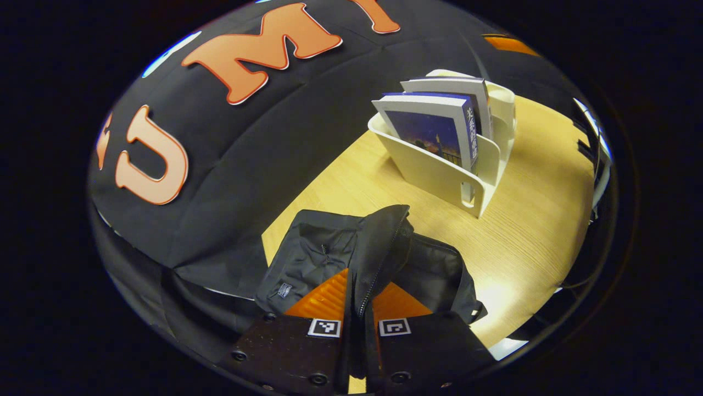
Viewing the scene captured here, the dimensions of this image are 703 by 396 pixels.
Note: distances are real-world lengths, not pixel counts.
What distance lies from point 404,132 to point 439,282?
312 mm

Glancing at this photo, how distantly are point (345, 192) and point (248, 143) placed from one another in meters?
0.350

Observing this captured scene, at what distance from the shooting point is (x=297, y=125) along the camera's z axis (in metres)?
0.480

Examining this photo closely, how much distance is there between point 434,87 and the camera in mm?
226

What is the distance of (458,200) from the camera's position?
1.008 feet

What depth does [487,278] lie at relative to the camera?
223 mm

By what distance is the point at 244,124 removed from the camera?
0.379 meters

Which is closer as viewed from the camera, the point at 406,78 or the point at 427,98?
the point at 427,98

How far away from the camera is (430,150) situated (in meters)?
0.283

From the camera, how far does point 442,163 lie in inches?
9.29

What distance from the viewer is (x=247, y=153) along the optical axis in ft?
1.473

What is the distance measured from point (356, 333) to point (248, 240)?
0.790 meters

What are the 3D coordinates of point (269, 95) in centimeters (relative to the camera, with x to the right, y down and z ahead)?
(-22.2, -33.3, 35.9)

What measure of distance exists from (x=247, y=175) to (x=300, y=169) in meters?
0.193

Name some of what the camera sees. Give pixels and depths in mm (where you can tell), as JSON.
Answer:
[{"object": "white bookshelf", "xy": [439, 176], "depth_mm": 284}, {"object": "pale book", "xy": [456, 88], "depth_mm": 194}, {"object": "light wooden table", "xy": [527, 236]}, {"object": "black schoolbag", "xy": [324, 253], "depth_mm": 350}, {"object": "blue-covered book", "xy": [431, 132], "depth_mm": 236}]

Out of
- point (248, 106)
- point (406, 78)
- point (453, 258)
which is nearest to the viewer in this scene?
point (453, 258)

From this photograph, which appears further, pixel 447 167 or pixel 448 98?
pixel 447 167

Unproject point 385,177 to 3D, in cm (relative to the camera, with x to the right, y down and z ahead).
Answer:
(10.2, -8.3, 49.5)
